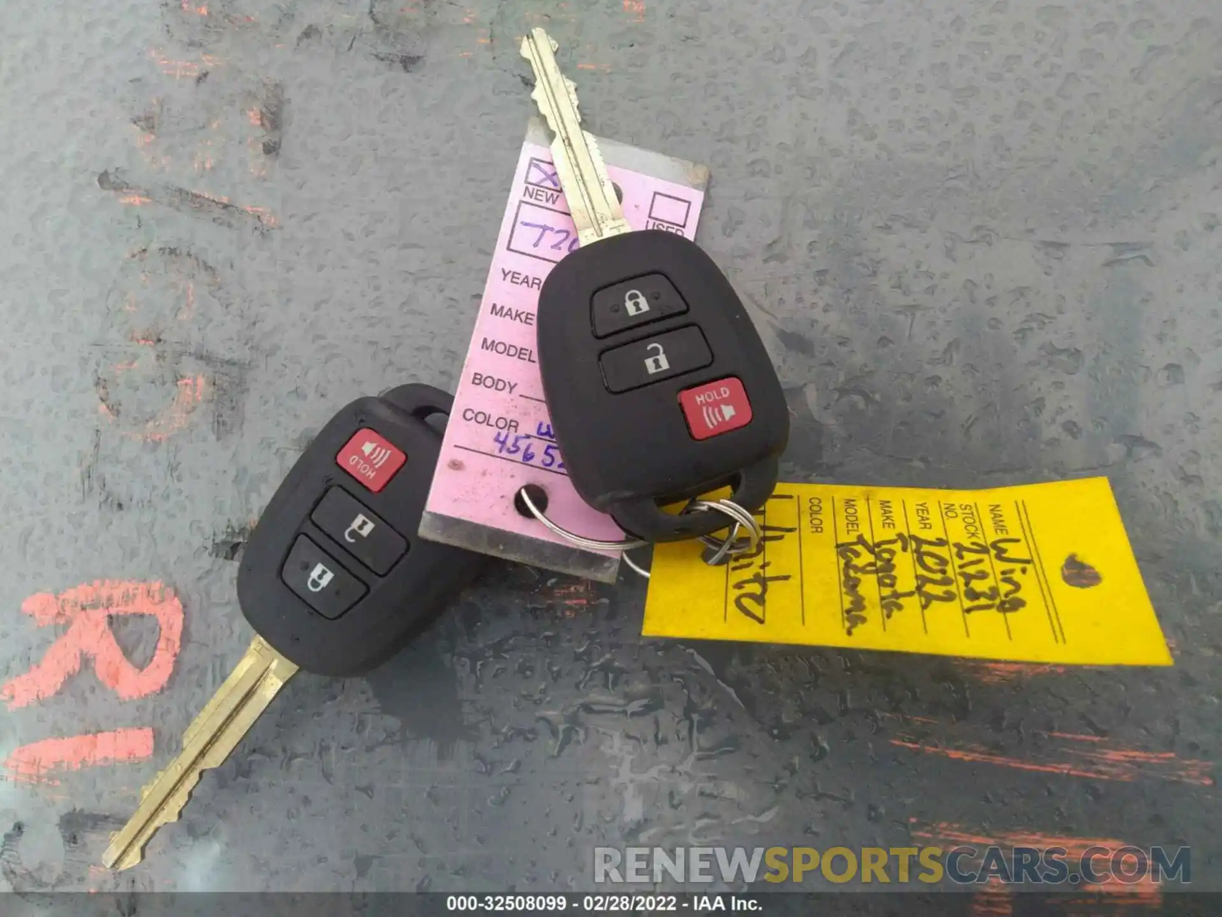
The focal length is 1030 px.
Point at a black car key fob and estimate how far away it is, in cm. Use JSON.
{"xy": [657, 384], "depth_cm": 16.9}
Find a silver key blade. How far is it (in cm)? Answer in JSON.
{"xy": [202, 747], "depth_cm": 19.3}
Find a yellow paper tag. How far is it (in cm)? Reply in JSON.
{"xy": [925, 577], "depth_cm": 17.4}
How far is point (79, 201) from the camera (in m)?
0.231
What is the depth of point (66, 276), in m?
0.228
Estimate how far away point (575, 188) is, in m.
0.198
